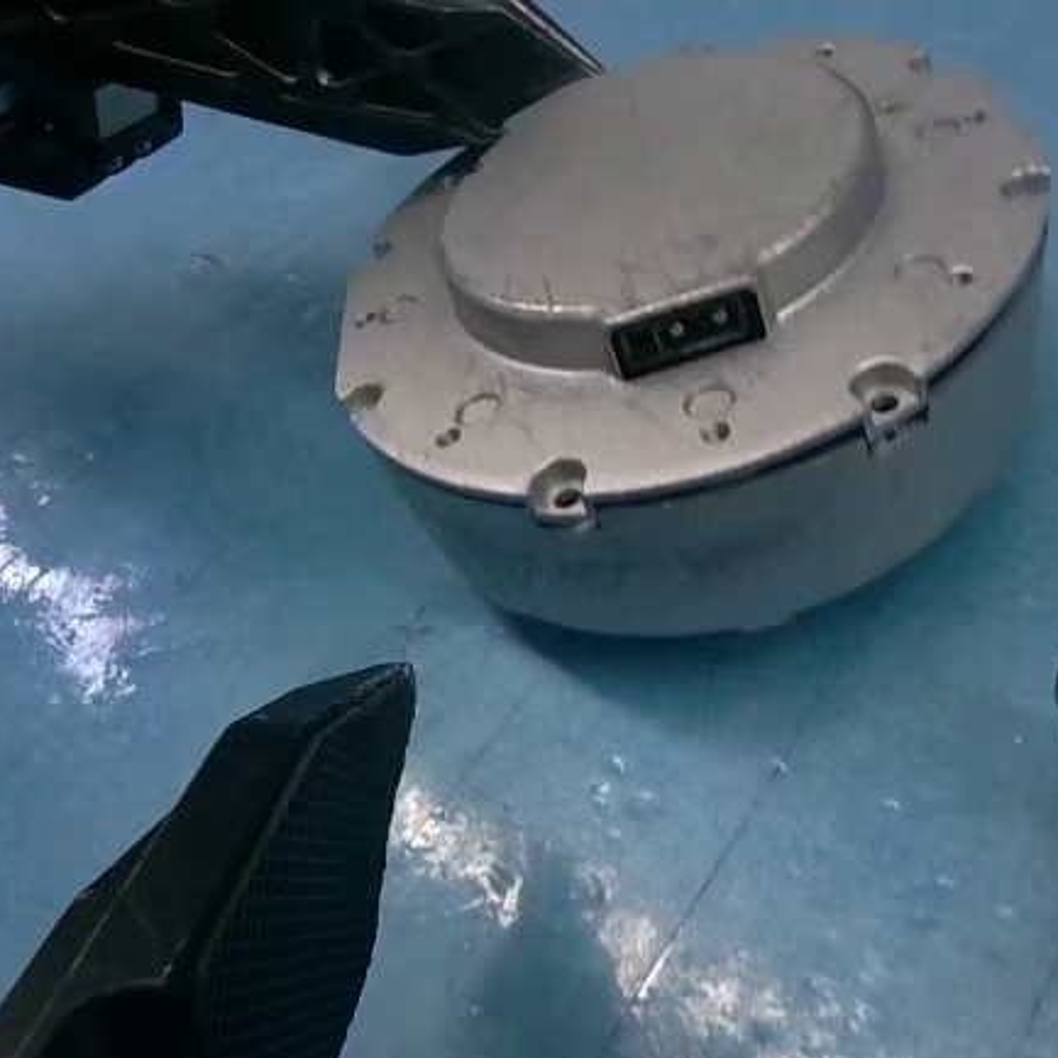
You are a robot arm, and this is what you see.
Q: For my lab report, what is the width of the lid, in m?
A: About 0.088 metres
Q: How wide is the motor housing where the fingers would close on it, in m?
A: About 0.086 metres
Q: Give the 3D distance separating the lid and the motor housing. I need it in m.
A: About 0.039 metres
